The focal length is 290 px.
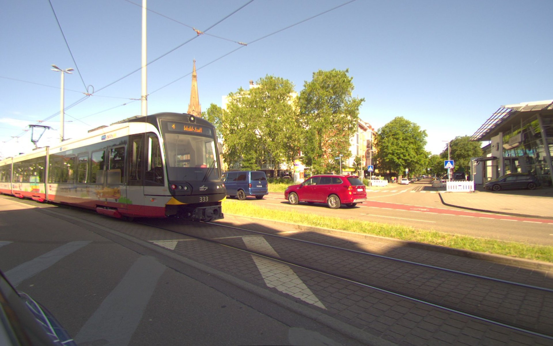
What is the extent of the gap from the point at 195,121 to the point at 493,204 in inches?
651

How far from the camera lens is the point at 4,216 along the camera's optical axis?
11.7 m

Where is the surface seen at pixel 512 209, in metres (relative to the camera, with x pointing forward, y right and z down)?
(12.91, 10.79, 1.63)

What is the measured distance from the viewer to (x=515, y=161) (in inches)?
1434

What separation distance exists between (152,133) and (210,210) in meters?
2.73

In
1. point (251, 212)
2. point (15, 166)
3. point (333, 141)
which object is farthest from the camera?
point (333, 141)

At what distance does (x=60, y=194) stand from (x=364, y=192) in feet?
49.4

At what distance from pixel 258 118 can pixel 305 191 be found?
122 ft

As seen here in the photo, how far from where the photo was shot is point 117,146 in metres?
9.53

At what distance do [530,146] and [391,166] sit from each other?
136 feet

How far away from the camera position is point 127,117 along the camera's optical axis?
33.0 feet

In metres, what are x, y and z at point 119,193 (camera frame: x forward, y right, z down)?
(9.15, -4.86, 0.65)

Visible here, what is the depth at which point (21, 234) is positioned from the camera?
296 inches

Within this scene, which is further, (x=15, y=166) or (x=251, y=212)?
(x=15, y=166)

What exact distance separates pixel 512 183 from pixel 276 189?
73.4 ft

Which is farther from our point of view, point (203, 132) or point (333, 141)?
point (333, 141)

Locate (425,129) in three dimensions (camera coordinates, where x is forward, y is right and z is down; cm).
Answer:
(7420, 3964, -1059)

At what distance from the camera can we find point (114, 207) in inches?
384

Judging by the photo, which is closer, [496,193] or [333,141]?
[496,193]

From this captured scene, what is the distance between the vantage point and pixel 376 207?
14532mm

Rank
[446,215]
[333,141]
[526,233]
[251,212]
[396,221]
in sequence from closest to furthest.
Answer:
[526,233] → [396,221] → [251,212] → [446,215] → [333,141]

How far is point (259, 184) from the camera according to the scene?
63.3 feet

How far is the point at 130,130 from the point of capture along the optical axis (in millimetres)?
8783
